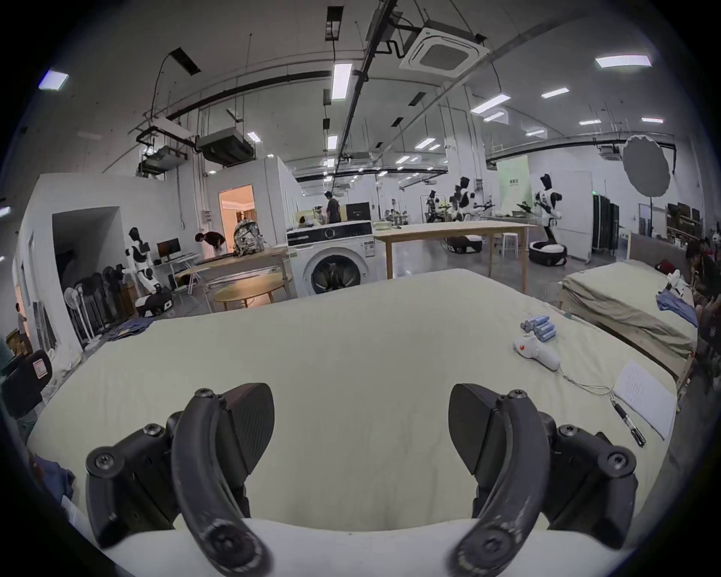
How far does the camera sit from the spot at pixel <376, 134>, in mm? 7741 mm
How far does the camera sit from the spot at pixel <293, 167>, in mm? 7793 mm
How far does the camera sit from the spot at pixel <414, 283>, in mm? 940 mm
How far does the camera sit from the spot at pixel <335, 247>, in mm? 1403 mm
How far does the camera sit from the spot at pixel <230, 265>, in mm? 1379 mm
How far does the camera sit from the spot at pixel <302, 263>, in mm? 1401 mm
